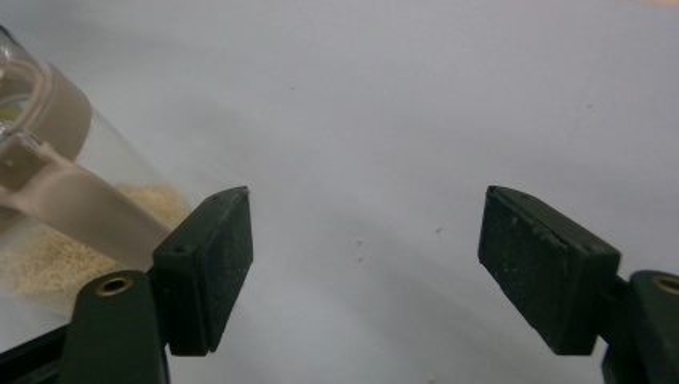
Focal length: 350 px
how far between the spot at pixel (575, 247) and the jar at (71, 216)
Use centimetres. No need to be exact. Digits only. 12
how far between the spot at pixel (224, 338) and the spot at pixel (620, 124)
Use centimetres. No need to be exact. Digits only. 22
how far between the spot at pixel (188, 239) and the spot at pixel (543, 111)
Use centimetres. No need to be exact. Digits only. 19
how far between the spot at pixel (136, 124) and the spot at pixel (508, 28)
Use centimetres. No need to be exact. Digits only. 27
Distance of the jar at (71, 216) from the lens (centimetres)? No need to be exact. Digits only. 10
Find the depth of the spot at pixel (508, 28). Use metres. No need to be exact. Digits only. 0.23
